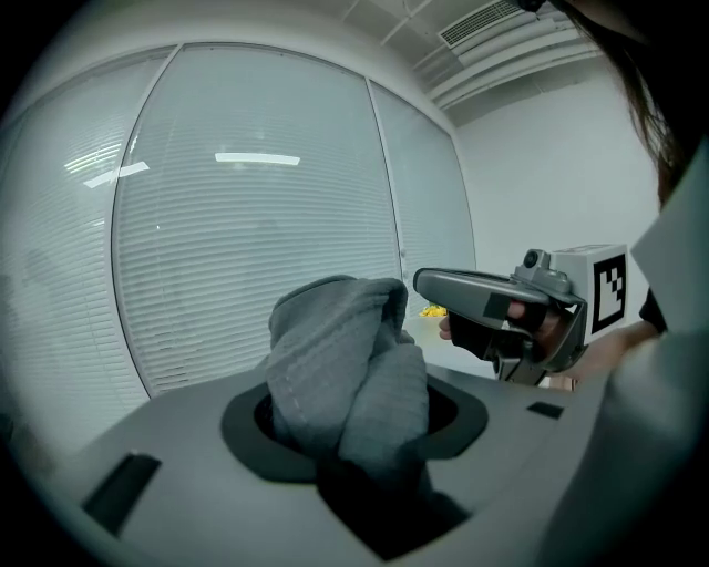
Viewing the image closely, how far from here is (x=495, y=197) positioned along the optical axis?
1138 mm

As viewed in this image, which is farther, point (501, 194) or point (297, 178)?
point (501, 194)

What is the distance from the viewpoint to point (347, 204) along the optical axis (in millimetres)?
623

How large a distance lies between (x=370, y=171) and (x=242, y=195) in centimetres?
55.0

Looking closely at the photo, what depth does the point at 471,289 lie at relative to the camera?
0.10 metres

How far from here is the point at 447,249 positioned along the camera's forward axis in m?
1.05

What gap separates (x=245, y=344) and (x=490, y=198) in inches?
77.52

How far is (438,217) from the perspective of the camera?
3.251ft

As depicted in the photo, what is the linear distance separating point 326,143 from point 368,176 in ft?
0.75

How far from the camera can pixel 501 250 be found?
3.902 ft

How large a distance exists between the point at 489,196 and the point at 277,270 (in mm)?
1779

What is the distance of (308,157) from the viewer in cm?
52.3

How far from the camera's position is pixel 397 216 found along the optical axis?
76.0cm

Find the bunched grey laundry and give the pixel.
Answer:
(339, 348)

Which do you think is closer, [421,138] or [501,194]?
[421,138]

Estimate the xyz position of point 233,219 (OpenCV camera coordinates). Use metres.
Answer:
(-0.354, -0.181, 0.409)

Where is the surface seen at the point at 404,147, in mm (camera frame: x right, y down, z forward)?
(302, -804, 821)

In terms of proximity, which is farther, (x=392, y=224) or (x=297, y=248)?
(x=392, y=224)
